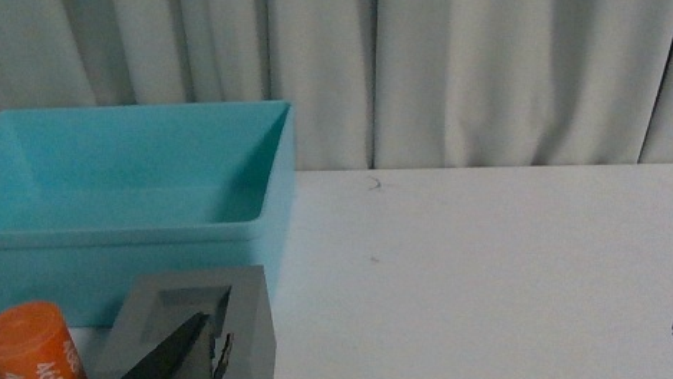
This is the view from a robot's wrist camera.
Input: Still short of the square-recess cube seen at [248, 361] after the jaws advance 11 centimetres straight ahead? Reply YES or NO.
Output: YES
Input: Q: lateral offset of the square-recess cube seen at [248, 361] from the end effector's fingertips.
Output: left 84 millimetres
